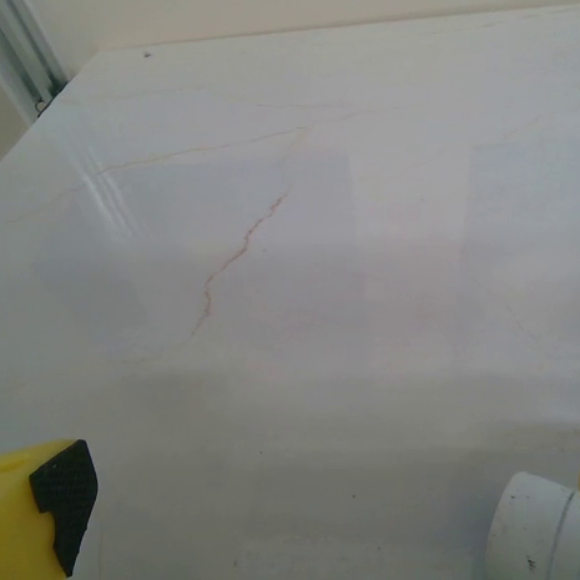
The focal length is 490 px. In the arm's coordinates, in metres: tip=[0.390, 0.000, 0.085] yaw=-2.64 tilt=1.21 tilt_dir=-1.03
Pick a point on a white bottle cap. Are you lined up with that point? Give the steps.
White bottle cap: pixel (533, 533)
Spot straight below the gripper: (361, 563)
Gap right in the picture: about 0.048 m
Gap up in the picture: about 0.003 m
Picture right, in the arm's axes = (cos(yaw), sin(yaw)) = (cos(-2.64), sin(-2.64)) = (-0.877, -0.481)
Picture up, in the arm's axes = (-sin(yaw), cos(yaw)) = (0.481, -0.877)
Move = gap right * picture right + gap up * picture up = 0.048 * (-0.877, -0.481) + 0.003 * (0.481, -0.877) = (-0.041, -0.026) m
Target = tip + move = (0.390, 0.000) + (-0.041, -0.026) = (0.349, -0.026) m
Distance to move = sqrt((-0.041)^2 + (-0.026)^2) = 0.049 m
Lined up (within 0.02 m)? 0.049 >= 0.02, so no
